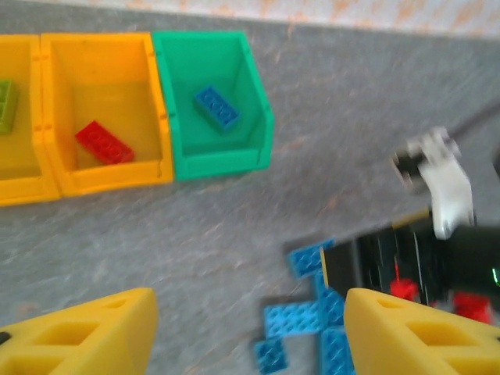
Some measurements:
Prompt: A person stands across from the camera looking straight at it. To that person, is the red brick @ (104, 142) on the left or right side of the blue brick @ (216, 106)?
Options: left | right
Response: right

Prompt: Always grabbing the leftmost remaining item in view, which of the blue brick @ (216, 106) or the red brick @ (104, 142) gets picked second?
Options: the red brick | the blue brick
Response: the blue brick

